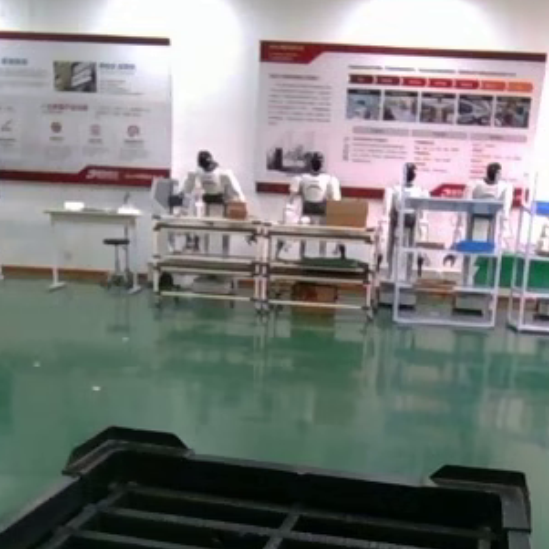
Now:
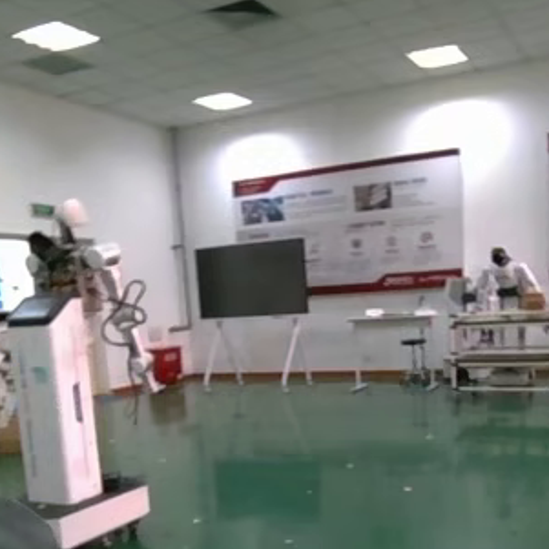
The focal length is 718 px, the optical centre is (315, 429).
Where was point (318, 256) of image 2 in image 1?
[11, 135]
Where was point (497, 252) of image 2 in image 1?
[203, 156]
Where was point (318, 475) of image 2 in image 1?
[1, 373]
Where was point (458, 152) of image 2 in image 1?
[169, 43]
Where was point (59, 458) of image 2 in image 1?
out of view
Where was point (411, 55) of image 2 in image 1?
out of view
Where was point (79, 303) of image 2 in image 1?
out of view
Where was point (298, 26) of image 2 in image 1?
out of view
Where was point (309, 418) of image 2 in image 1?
out of view
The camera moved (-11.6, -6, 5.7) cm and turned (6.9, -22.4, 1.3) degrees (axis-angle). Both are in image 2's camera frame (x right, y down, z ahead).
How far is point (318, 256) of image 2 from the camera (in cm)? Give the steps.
Same point in image 1: (11, 135)
Lens distortion: small
Without the rotation = (11, 135) rotated by (-6.9, 22.4, -1.3) degrees = (309, 254)
Disparity in x = 309 - 318 = -9 px, too small to triangulate
Estimated depth ≈ 724.5 cm
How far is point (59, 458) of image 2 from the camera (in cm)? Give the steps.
Same point in image 1: out of view, so can't triangulate
Estimated depth ≈ 310.3 cm
